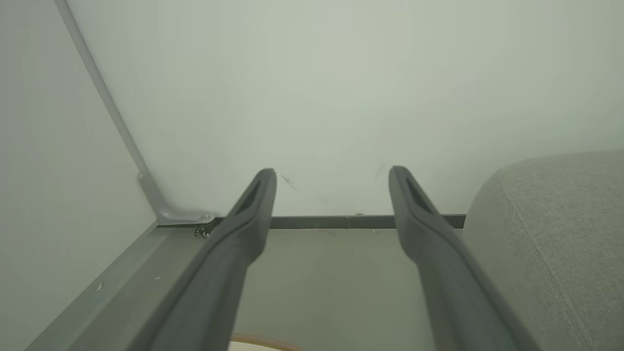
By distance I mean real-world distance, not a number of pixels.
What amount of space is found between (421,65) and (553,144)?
13.76 inches

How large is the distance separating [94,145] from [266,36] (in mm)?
582

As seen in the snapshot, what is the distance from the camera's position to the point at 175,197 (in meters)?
0.99

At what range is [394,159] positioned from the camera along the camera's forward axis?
0.72 m

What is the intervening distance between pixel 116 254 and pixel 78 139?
342mm

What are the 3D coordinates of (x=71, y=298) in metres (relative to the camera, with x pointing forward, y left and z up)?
(0.713, 0.608, -0.312)

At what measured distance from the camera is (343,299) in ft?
2.21

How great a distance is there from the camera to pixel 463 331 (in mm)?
58

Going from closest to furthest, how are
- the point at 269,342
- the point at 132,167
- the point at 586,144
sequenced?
the point at 269,342 → the point at 586,144 → the point at 132,167

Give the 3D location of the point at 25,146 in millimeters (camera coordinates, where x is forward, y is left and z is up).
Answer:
(638, 665, 67)

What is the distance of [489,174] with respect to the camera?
681 millimetres

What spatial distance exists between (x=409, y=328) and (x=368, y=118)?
0.47 meters

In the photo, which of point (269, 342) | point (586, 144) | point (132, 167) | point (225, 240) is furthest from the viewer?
point (132, 167)

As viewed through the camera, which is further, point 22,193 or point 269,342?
point 22,193

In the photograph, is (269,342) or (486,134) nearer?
(269,342)

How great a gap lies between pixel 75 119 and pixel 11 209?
268mm

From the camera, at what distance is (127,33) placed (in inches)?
28.44

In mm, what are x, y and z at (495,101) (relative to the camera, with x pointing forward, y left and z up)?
(592, -395, 160)

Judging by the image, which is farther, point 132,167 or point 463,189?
point 132,167

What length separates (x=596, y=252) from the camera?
247mm

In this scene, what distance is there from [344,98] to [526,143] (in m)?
0.43

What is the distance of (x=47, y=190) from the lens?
0.68 metres

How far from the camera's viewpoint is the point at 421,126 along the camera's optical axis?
2.167 feet
